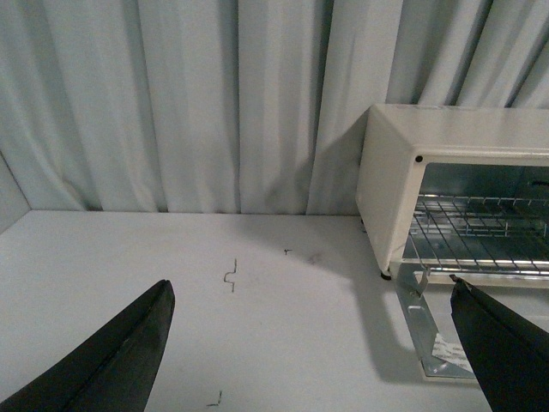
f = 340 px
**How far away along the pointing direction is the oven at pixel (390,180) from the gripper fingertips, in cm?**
30.9 cm

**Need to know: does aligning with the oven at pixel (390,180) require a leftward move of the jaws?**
No

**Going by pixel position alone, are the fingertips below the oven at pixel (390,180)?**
Yes

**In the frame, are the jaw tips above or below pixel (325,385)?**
Above

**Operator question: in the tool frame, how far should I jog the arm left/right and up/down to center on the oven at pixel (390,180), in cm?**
13.6 cm right, then 11.0 cm down

